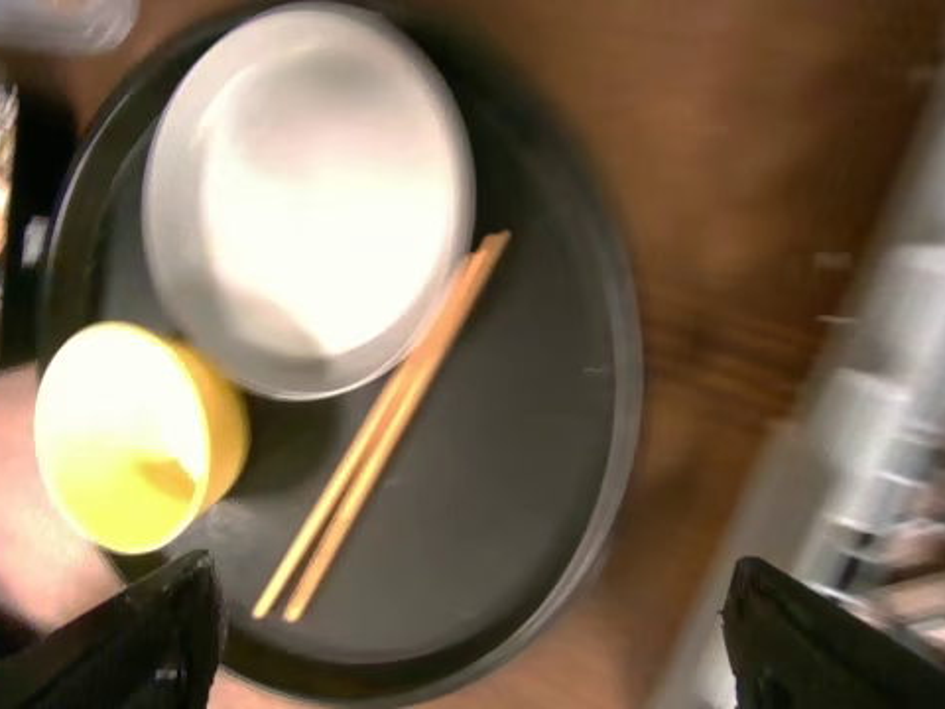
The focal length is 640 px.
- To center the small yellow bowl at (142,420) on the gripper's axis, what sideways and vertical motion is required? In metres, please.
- 0.202 m to the left; 0.128 m down
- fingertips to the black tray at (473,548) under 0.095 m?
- No
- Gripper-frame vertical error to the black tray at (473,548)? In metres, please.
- 0.149 m down
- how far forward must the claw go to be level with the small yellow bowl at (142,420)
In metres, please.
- 0.263 m
